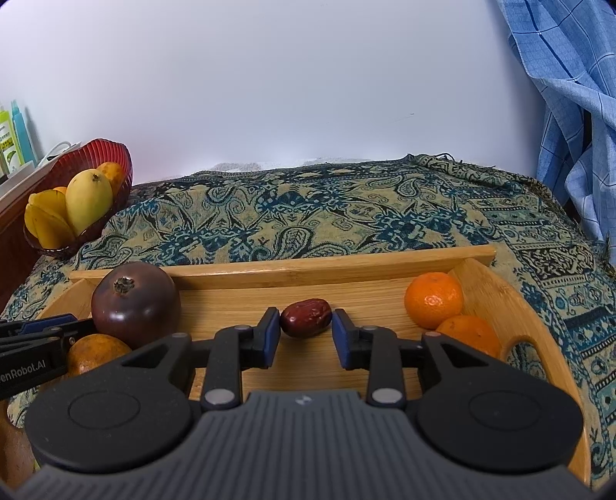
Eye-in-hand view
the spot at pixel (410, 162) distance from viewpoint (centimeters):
42.2
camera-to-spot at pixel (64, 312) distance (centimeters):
17.7
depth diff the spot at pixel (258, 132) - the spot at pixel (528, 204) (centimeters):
18.7
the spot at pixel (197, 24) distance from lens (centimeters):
36.0
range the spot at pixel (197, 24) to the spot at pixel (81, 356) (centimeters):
51.4
